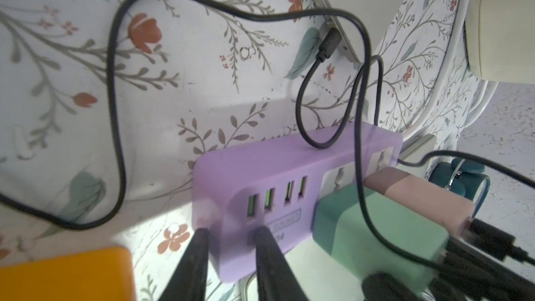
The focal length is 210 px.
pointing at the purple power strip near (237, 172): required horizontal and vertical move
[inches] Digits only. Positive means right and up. 0.0, 1.1
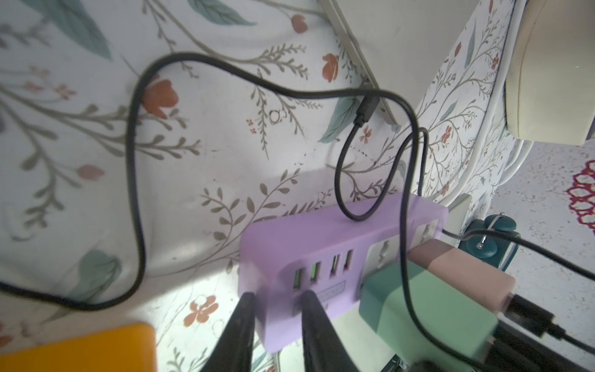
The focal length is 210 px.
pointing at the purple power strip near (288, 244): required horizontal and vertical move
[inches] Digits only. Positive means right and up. 0.1, 0.9
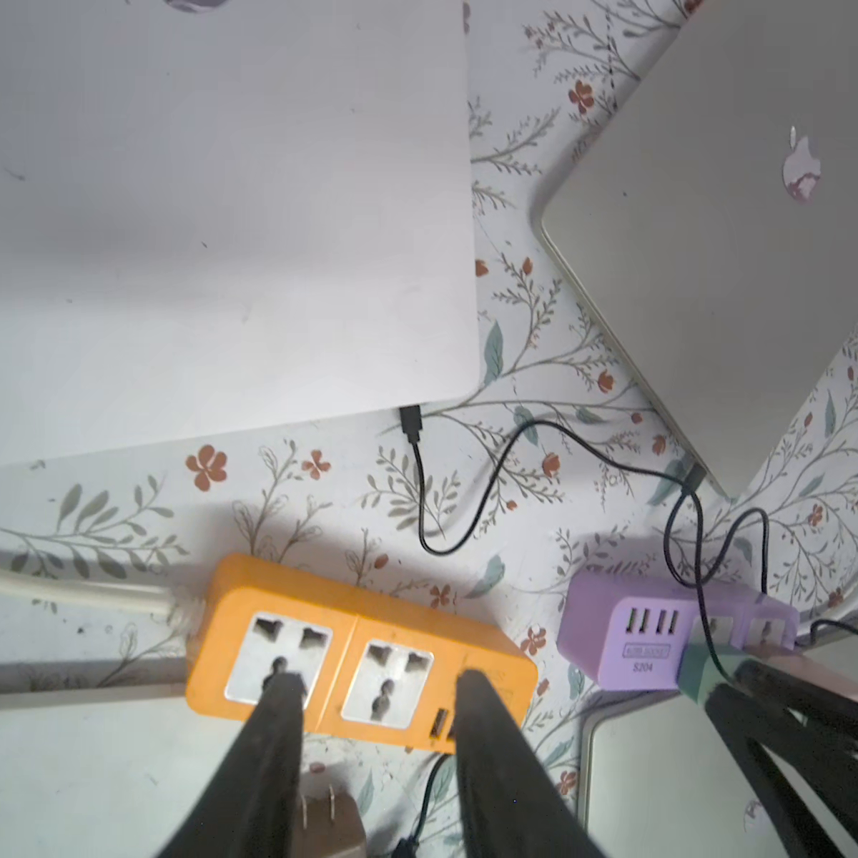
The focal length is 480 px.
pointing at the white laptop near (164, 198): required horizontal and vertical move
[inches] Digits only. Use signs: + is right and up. -3.0, 3.1
